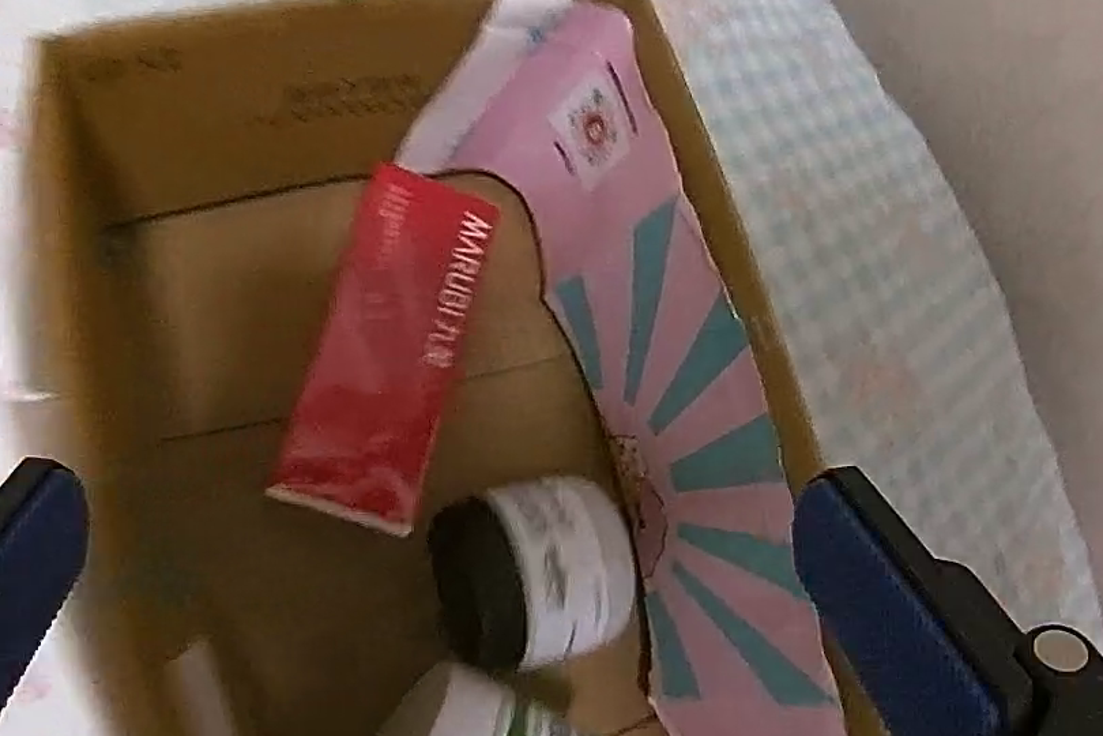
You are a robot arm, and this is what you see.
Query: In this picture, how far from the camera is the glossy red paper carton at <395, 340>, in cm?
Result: 24.8 centimeters.
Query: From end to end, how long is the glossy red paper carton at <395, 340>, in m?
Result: 0.108 meters.
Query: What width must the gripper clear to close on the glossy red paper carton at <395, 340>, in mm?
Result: 43 millimeters.
